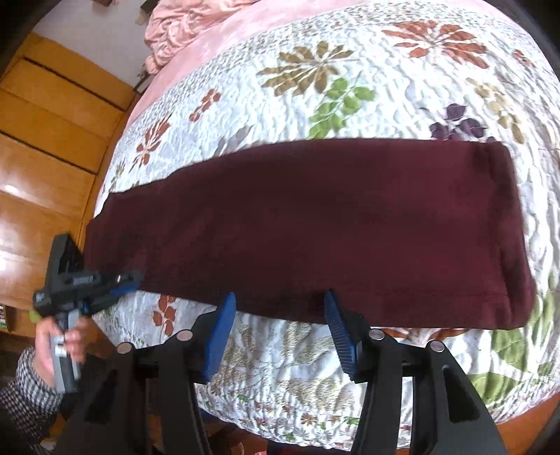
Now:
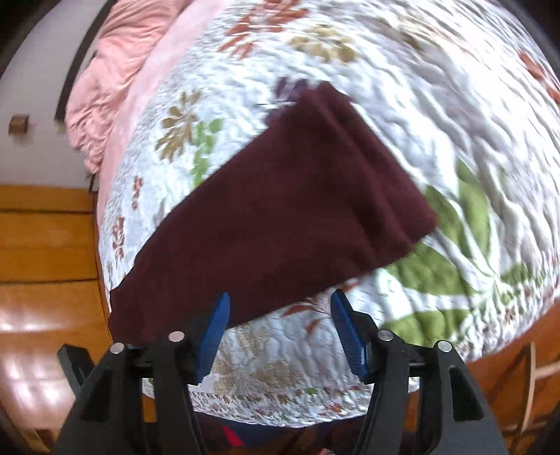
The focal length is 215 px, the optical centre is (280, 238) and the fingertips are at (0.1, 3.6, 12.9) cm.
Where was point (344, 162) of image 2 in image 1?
[511, 225]
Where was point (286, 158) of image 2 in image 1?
[457, 182]
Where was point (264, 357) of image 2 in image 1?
[313, 369]
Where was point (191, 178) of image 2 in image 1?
[308, 125]
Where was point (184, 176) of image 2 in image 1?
[296, 118]
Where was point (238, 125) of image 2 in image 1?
[396, 111]
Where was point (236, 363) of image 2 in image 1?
[266, 361]
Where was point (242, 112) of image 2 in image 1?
[404, 103]
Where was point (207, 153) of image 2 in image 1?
[343, 112]
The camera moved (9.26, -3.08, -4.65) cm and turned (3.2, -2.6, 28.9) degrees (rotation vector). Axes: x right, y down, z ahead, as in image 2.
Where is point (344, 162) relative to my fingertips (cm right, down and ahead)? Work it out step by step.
Match in image 1: (511, 225)
Lens distortion: too large to triangulate
Depth ~ 13.1 cm
Right of the camera ~ 4.2 cm
Down from the camera ~ -5.1 cm
From the fingertips = (right, down, depth) - fingertips = (4.2, -5.1, 13.1) - (0.1, 3.6, 12.9) = (4.1, -8.7, 0.2) cm
Between the fingers? no
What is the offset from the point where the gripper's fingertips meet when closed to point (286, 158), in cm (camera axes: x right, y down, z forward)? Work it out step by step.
Match in image 1: (457, 182)
Lens distortion: too large to triangulate
Depth ~ 16.1 cm
Right of the camera ~ 0.5 cm
Down from the camera ~ -6.3 cm
From the fingertips = (right, down, depth) - fingertips = (0.5, -6.3, 16.1) - (0.1, 3.6, 12.9) = (0.4, -9.9, 3.2) cm
Between the fingers? no
